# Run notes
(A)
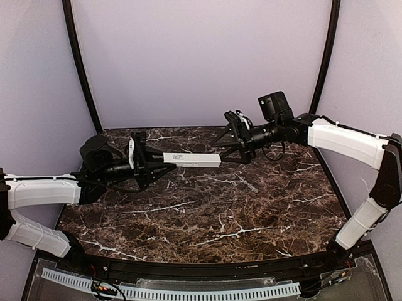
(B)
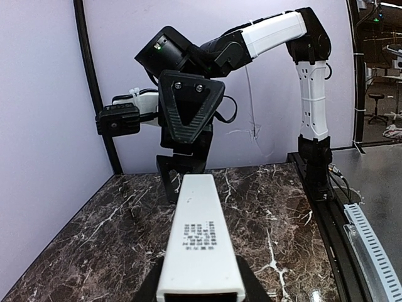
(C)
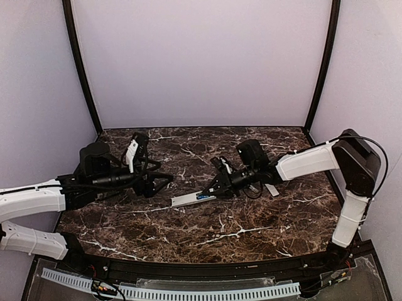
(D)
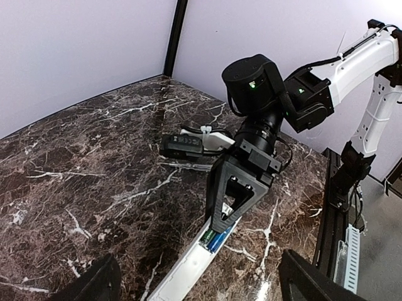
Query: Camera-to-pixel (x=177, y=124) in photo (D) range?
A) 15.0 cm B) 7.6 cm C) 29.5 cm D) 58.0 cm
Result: D
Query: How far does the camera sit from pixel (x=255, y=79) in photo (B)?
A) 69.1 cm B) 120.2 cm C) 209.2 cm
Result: A
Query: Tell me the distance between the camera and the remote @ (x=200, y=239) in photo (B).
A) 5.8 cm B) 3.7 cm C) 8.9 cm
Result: C
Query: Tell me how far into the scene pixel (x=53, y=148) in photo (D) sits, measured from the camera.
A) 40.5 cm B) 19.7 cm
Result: A
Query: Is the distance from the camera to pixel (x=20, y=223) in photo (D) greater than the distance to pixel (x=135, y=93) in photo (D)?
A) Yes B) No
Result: B
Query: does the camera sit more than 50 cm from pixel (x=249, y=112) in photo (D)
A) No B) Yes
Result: A
